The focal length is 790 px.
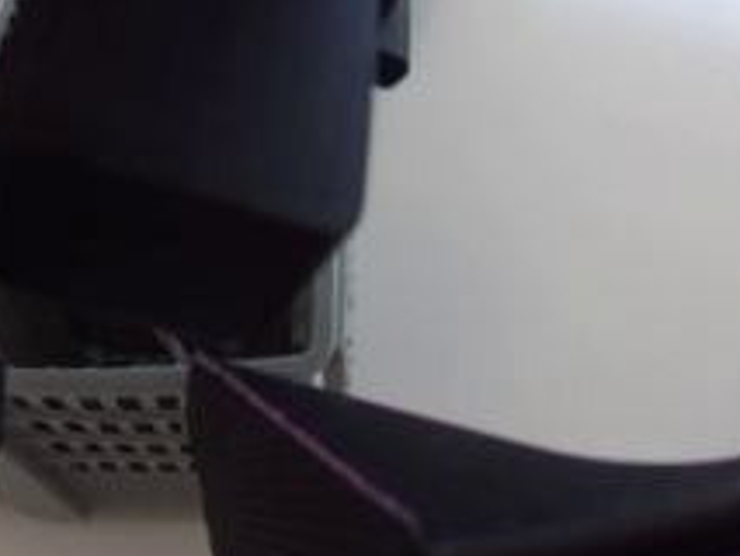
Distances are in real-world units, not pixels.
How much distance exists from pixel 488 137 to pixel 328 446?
237 millimetres

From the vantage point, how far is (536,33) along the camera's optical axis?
0.33m

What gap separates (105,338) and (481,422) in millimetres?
121

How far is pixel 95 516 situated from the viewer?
218 millimetres

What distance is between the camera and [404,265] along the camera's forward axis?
10.50 inches

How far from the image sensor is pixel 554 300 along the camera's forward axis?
0.26 metres

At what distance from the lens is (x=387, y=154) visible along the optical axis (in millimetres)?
289

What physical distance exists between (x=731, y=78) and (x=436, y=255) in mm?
168

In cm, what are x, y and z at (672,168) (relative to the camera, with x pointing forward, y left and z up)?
(29.3, -12.1, 3.7)

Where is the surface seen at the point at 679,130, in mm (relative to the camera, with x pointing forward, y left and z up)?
(302, -130, 53)

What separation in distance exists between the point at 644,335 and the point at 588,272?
30 mm

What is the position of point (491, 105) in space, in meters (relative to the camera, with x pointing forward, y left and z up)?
(0.304, -0.050, 0.064)

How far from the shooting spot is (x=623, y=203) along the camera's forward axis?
28.4cm

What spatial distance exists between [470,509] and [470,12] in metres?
0.30

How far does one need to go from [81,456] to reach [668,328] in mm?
192

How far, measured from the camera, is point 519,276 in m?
0.27

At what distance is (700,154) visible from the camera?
29.7cm

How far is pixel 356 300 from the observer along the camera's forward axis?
0.26 meters

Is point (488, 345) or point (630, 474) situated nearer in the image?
point (630, 474)
